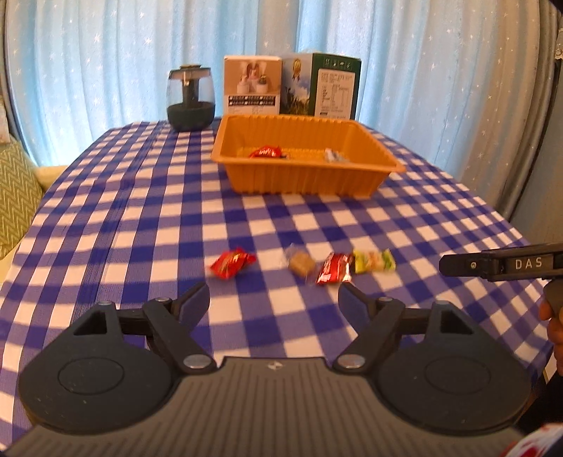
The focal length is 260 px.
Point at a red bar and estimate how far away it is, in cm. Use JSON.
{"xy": [333, 268], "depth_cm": 24.5}
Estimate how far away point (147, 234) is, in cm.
28.5
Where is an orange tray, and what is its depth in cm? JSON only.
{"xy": [305, 175], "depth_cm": 34.6}
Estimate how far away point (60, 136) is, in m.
0.860
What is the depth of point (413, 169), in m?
0.490
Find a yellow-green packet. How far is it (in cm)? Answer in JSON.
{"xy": [372, 261], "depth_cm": 25.7}
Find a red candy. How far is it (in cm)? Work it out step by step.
Pixel: (231, 263)
Endpoints: (213, 275), (246, 252)
Apparent span = sqrt((246 - 213)**2 + (275 - 252)**2) = 40 px
Physical span ~ 3.8 cm
Depth = focal length * physical span / apparent span = 260 * 3.8 / 40 = 24.7 cm
